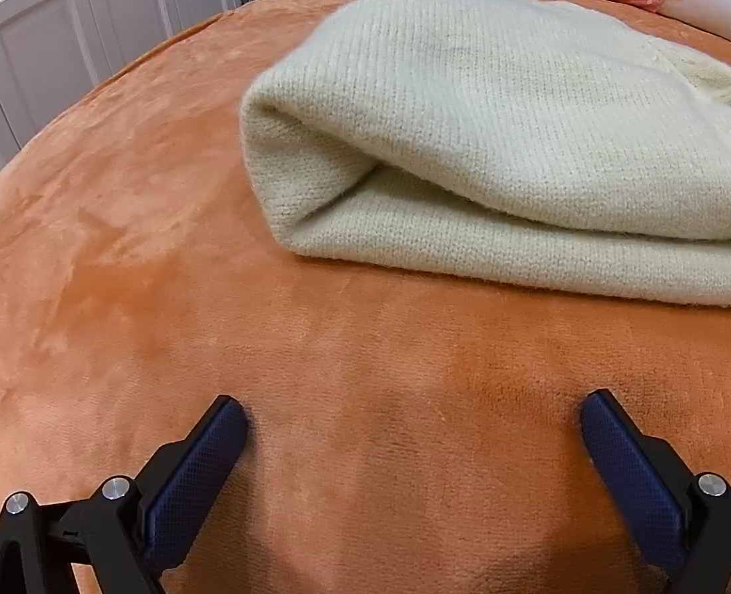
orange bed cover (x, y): x=111, y=271
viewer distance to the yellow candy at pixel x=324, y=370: yellow candy not visible
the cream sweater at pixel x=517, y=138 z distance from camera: 11.6 centimetres
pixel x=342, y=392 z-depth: 11.2 centimetres
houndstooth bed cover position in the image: no houndstooth bed cover in this image
